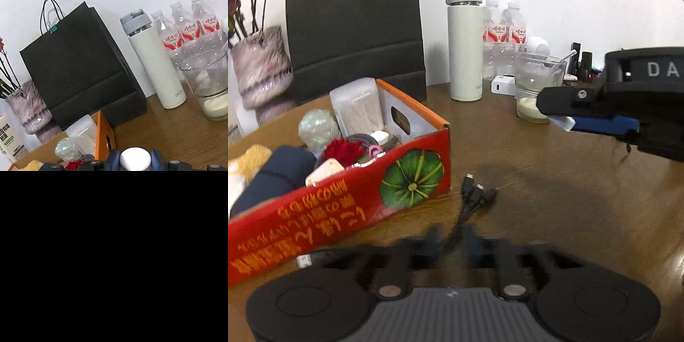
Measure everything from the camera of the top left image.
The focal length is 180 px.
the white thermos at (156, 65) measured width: 62 millimetres
